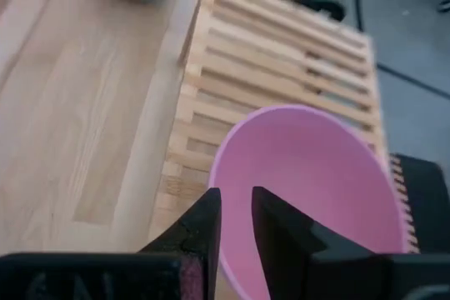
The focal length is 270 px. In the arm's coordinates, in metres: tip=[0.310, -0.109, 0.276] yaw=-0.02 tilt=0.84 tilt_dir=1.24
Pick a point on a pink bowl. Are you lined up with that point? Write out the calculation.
Pink bowl: pixel (316, 192)
Where the gripper would land, going straight down: (149, 249)
Gap right in the picture ≈ 0.117 m
Gap up in the picture ≈ 0.035 m
Picture right, in the arm's axes = (cos(yaw), sin(yaw)) = (cos(-0.02), sin(-0.02)) = (1.000, -0.020)
Picture up, in the arm's axes = (-sin(yaw), cos(yaw)) = (0.020, 1.000)
Move = gap right × picture right + gap up × picture up = 0.117 × (1.000, -0.020) + 0.035 × (0.020, 1.000) = (0.118, 0.033) m
New position = tip + move = (0.310, -0.109) + (0.118, 0.033) = (0.428, -0.076) m
Distance to move = √(0.118² + 0.033²) = 0.123 m
Lined up (within 0.02 m)? 0.123 ≥ 0.02, so no
